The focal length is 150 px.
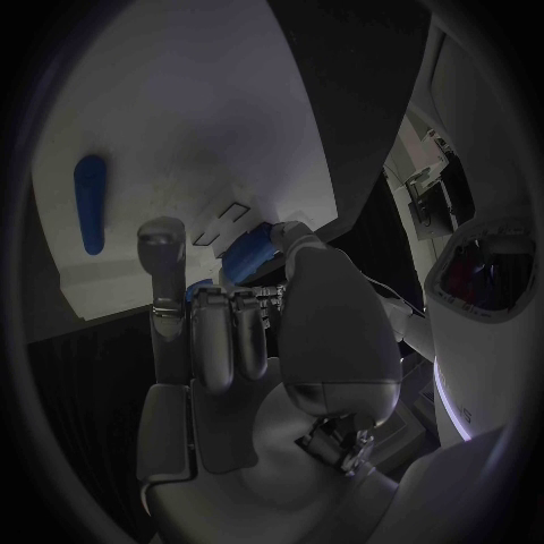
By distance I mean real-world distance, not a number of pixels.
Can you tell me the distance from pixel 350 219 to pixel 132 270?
0.496 meters

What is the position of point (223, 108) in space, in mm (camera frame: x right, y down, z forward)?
(-19, -57, 50)

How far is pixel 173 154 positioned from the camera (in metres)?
0.058

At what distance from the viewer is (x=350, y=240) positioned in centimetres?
115.1

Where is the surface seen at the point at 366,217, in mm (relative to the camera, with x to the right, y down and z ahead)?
(822, -367, 1091)

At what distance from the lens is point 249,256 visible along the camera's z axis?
13.9 centimetres

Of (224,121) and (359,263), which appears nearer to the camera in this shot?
(224,121)

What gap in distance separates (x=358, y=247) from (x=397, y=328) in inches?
33.12

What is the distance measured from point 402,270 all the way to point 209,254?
139.5 centimetres

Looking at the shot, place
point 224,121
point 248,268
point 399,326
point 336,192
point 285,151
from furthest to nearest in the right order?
point 399,326, point 336,192, point 248,268, point 285,151, point 224,121

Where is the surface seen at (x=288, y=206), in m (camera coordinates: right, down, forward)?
(0.023, -0.060, 0.170)

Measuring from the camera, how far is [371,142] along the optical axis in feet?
0.350

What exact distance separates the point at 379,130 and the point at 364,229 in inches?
48.69

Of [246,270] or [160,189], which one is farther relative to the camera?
[246,270]

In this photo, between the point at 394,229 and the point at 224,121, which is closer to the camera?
the point at 224,121

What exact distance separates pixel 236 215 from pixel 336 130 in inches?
3.65

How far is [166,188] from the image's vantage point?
2.88 inches

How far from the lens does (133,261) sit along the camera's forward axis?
0.110 m

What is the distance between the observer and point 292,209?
18.0 cm

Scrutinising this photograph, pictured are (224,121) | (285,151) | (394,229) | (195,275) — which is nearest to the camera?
(224,121)

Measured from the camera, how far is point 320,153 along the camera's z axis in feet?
0.344

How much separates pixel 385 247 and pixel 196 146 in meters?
1.385

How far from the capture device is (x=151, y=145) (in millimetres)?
47
